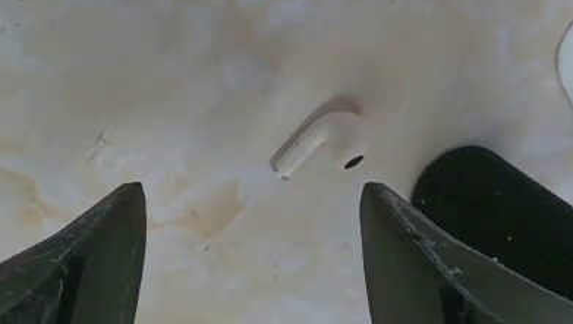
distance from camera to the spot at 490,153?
That's 21.6 cm.
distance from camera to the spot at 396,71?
That's 19.8 cm.
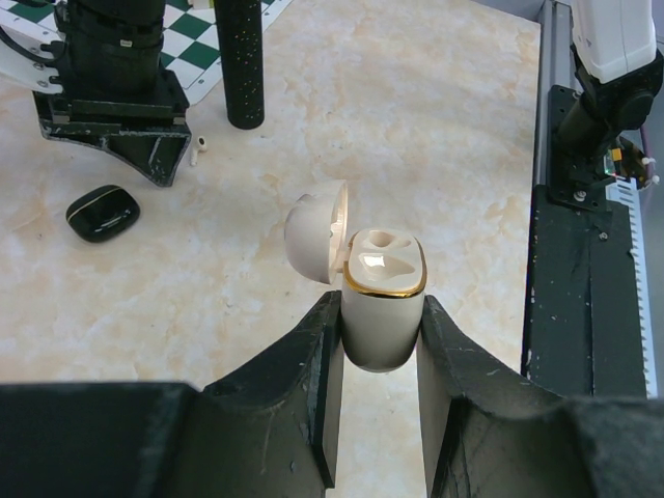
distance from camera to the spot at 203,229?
That's 42.8 cm.
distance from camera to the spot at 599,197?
That's 48.6 cm.
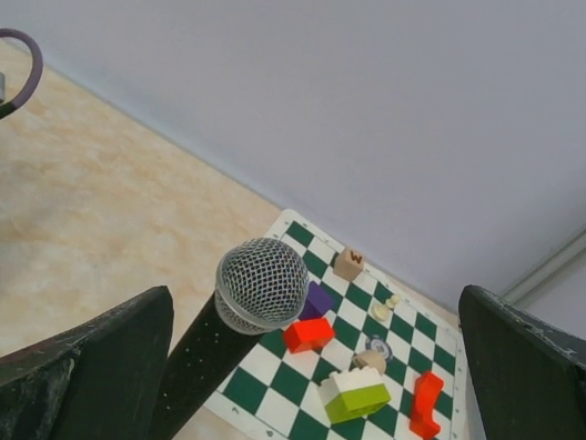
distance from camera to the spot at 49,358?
That's 9.0 cm.
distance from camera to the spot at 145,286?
That's 48.5 cm.
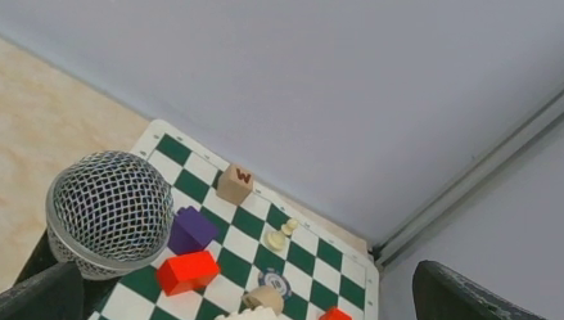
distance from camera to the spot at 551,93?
That's 64.1 cm.
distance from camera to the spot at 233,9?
That's 59.4 cm.
